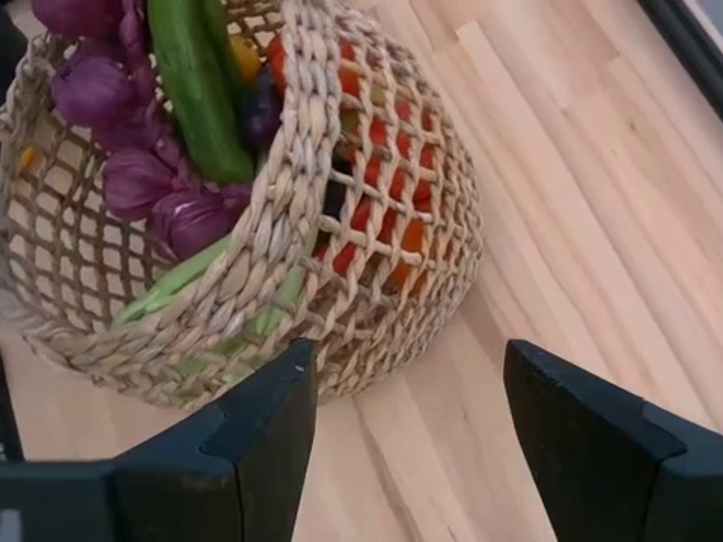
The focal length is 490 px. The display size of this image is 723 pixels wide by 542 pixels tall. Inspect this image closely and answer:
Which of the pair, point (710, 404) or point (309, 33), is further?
point (710, 404)

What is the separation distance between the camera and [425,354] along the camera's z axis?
0.43 m

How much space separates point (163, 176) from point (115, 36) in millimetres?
90

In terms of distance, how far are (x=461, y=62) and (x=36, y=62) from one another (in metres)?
0.35

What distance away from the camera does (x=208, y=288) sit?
216 millimetres

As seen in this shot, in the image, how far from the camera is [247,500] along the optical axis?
0.06 metres

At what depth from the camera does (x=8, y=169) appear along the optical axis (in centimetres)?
33.4

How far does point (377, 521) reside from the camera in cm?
40.8

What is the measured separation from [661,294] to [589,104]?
18.0 cm

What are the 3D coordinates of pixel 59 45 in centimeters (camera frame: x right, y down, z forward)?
(-20.1, -15.0, 32.7)

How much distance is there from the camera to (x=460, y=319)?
426 millimetres

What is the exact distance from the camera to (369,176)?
0.866 feet

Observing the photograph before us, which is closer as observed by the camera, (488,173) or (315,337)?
(315,337)

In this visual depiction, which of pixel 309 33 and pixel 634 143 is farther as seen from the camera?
pixel 634 143

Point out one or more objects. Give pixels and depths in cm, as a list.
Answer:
- cucumber (195, 76): 31.8 cm
- tan open-weave basket (270, 286): 22.8 cm

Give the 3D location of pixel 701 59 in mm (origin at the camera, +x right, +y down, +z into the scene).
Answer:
(291, -181, 408)

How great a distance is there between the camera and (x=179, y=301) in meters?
0.22

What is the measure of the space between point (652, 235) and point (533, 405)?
0.39 meters
